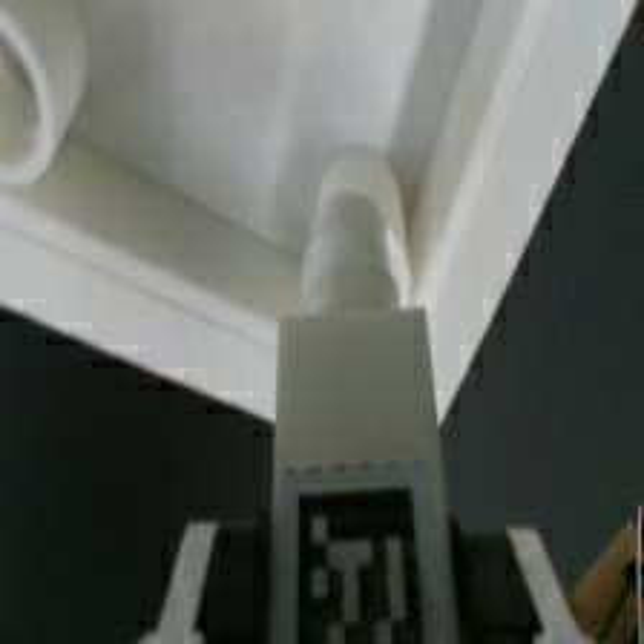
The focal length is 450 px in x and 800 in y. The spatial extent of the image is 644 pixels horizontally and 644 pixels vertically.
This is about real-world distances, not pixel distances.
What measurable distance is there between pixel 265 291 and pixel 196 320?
0.024 m

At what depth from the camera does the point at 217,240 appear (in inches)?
6.48

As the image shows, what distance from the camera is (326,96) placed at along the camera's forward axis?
15.5 cm

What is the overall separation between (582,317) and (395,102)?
10.4cm

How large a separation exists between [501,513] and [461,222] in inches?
5.42

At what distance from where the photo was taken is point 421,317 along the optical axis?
0.271 feet

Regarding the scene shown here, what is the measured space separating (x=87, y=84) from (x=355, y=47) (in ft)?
0.292

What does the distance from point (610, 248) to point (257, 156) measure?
14.2 centimetres

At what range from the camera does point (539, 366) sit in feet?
0.678

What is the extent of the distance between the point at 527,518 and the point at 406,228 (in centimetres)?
13.5

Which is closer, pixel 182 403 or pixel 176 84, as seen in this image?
pixel 176 84

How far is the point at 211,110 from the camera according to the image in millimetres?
156

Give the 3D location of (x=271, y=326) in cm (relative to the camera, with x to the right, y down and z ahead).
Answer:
(-1.9, 0.2, 15.9)

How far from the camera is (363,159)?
0.160 meters

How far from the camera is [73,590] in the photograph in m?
0.272

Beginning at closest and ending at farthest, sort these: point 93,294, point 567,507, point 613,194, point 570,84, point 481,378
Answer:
point 570,84
point 93,294
point 613,194
point 481,378
point 567,507

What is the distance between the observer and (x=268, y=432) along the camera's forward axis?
22.1cm

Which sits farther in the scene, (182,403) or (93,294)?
(182,403)

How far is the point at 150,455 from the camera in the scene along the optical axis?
0.227 metres

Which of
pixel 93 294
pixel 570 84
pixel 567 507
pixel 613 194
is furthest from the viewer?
pixel 567 507

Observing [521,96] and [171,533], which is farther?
[171,533]

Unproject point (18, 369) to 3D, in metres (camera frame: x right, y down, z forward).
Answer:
(-0.138, 0.013, 0.203)

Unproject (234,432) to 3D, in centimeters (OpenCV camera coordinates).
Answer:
(-4.5, 3.2, 22.1)
